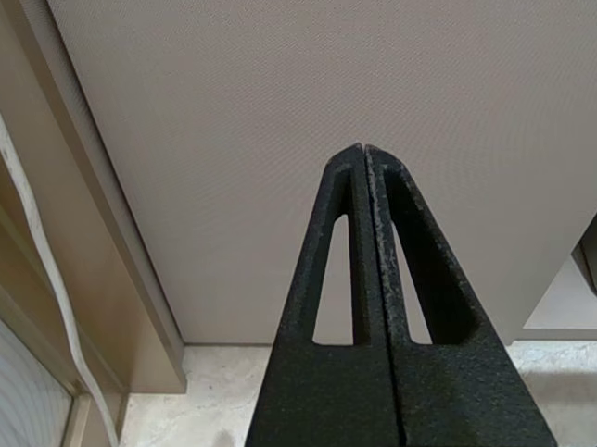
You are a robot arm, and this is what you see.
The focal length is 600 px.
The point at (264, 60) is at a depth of 14.5 inches.
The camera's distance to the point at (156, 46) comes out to 14.3 inches.
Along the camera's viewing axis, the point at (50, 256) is 15.2 inches out.
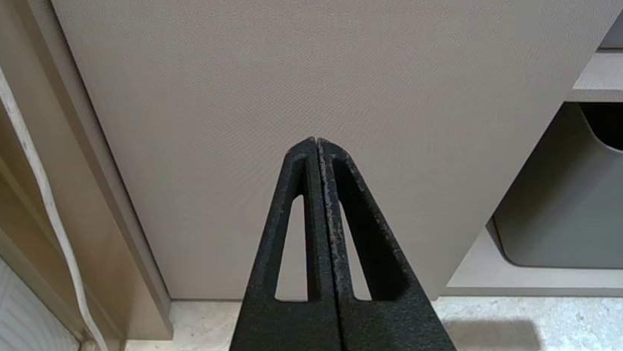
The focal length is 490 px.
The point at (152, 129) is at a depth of 16.5 inches.
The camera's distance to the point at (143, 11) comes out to 12.8 inches.
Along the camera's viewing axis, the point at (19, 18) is 11.2 inches out.
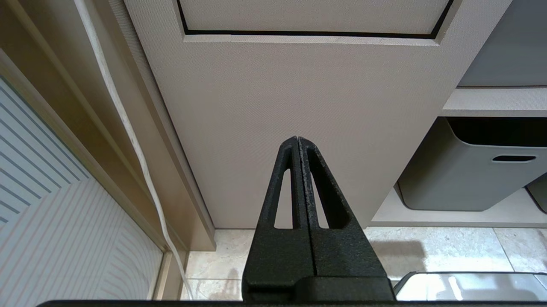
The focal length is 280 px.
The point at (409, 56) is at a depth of 12.6 inches.
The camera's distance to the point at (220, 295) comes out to 26.0 inches.
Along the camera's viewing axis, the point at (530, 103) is 16.2 inches out.
